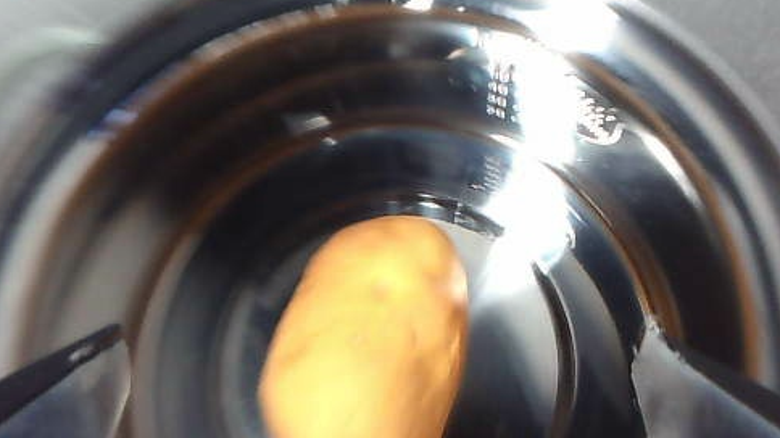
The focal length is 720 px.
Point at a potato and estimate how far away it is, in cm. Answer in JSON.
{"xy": [365, 361], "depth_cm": 20.2}
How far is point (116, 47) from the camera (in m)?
0.207
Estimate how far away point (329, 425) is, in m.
0.203
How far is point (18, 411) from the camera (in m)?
0.095
